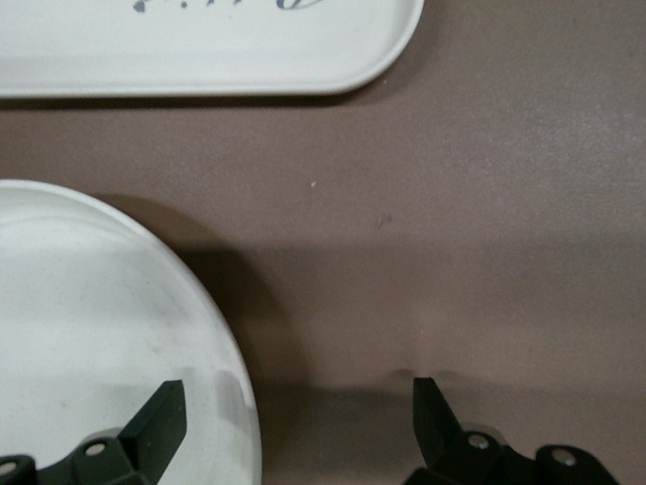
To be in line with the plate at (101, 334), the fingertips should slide 9 cm left.
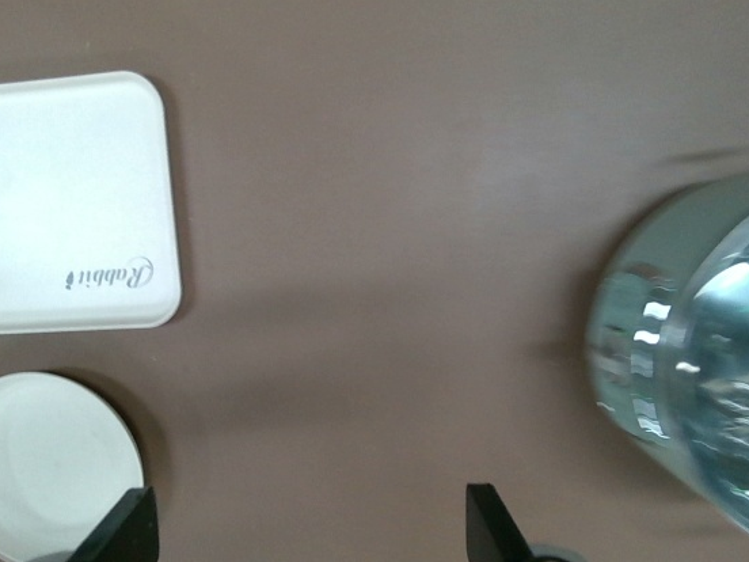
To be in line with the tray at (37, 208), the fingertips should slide 26 cm left.
